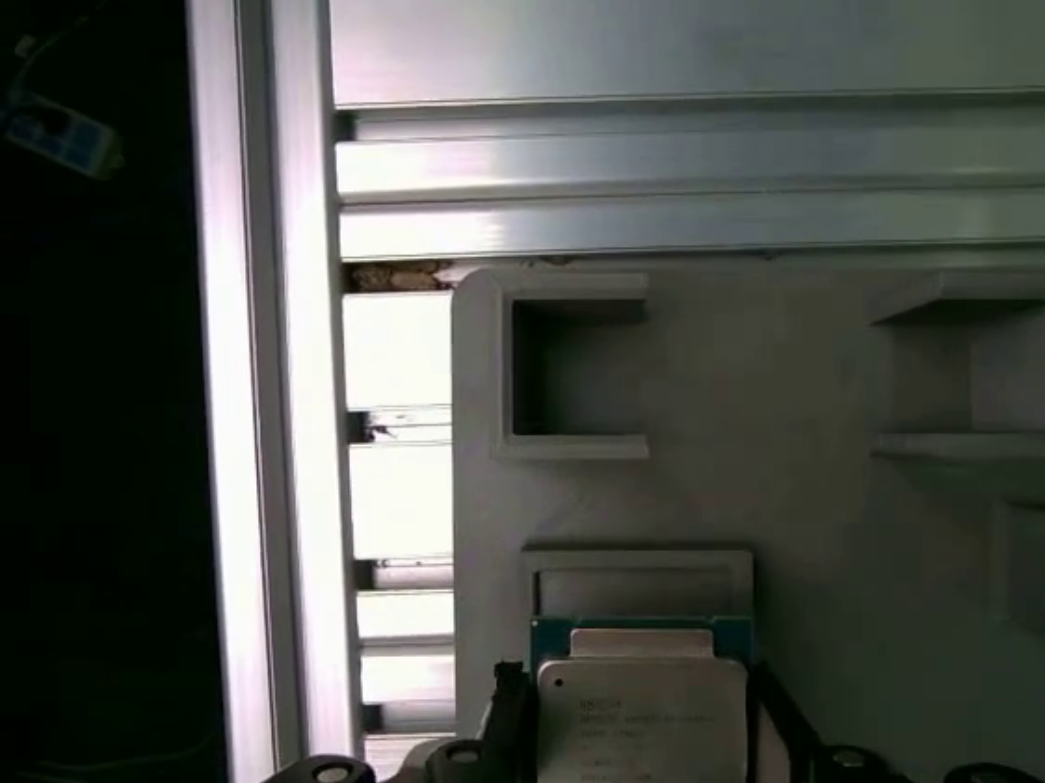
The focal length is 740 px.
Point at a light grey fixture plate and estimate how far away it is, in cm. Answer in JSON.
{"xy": [993, 350], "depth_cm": 17.9}
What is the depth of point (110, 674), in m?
1.028
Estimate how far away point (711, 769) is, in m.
0.147
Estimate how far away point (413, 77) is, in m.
0.193
